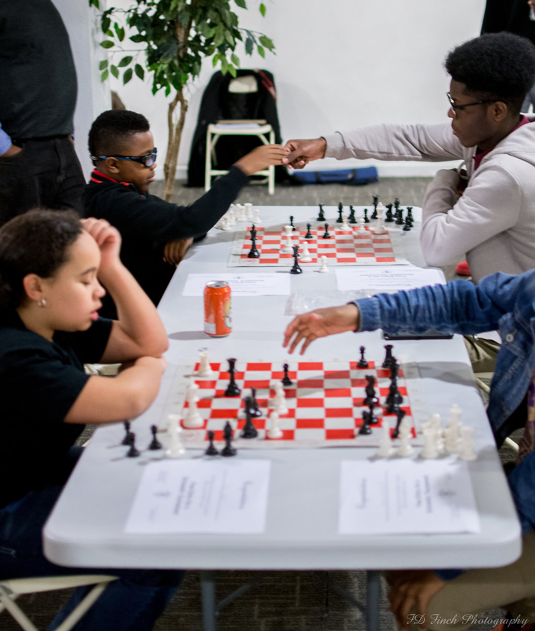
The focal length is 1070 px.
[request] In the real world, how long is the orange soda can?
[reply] around 0.12 m
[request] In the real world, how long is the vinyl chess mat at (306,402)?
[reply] around 0.51 m
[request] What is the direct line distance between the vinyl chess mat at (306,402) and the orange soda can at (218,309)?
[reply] around 0.35 m
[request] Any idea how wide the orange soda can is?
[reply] around 0.06 m
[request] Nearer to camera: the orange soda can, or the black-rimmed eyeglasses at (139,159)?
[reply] the orange soda can
